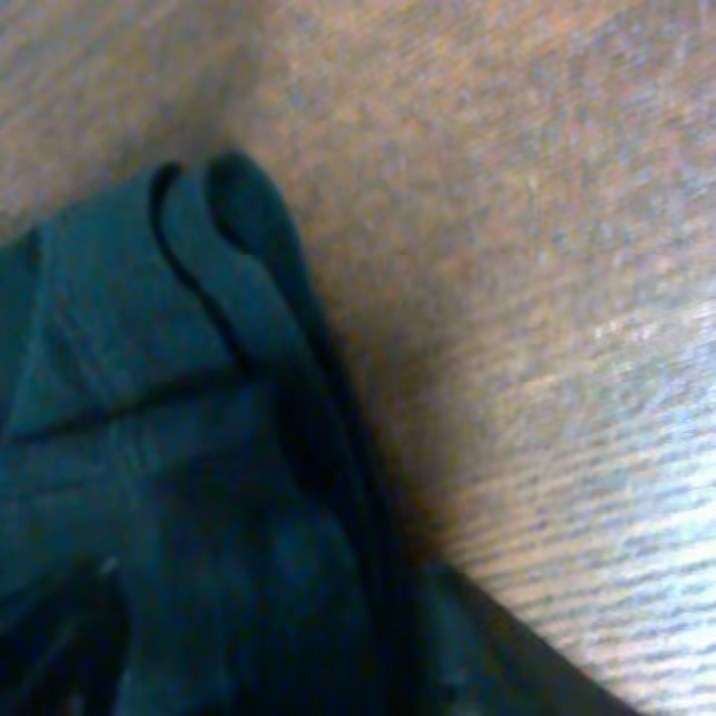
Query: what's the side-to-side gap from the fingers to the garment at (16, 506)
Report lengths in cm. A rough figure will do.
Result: Left by 4 centimetres
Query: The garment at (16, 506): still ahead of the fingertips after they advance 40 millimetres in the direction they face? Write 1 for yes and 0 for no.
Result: 0
